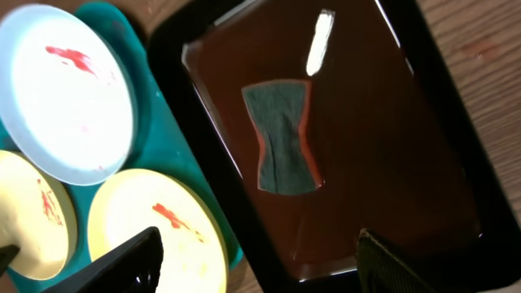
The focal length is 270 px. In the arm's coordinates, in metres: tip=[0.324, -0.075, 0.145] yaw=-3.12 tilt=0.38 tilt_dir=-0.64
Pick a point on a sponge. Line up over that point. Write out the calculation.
Sponge: pixel (283, 139)
Where the gripper would land: (305, 159)
Offset right in the image: about -0.018 m
Offset up in the image: about 0.016 m
Image right, in the arm's axes = (cos(yaw), sin(yaw)) = (cos(-3.12), sin(-3.12)) = (-1.000, -0.022)
Image up, in the arm's axes = (-sin(yaw), cos(yaw)) = (0.022, -1.000)
Move = offset right * image right + offset up * image up = -0.018 * (-1.000, -0.022) + 0.016 * (0.022, -1.000) = (0.018, -0.016) m
Goal = tip + move = (0.324, -0.075) + (0.018, -0.016) = (0.342, -0.091) m
Length of the move = sqrt(0.018^2 + (-0.016)^2) = 0.024 m
Lined up before moving (within 0.02 m)? 0.024 >= 0.02, so no
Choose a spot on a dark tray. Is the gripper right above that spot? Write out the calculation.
Dark tray: pixel (391, 122)
Where the gripper would land: (305, 159)
Offset right in the image: about 0.062 m
Offset up in the image: about 0.030 m
Image right, in the arm's axes = (cos(yaw), sin(yaw)) = (cos(-3.12), sin(-3.12)) = (-1.000, -0.022)
Image up, in the arm's axes = (-sin(yaw), cos(yaw)) = (0.022, -1.000)
Move = offset right * image right + offset up * image up = 0.062 * (-1.000, -0.022) + 0.030 * (0.022, -1.000) = (-0.061, -0.031) m
Goal = tip + move = (0.324, -0.075) + (-0.061, -0.031) = (0.263, -0.106) m
Length of the move = sqrt((-0.061)^2 + (-0.031)^2) = 0.068 m
Lined up (within 0.02 m)? 0.068 >= 0.02, so no
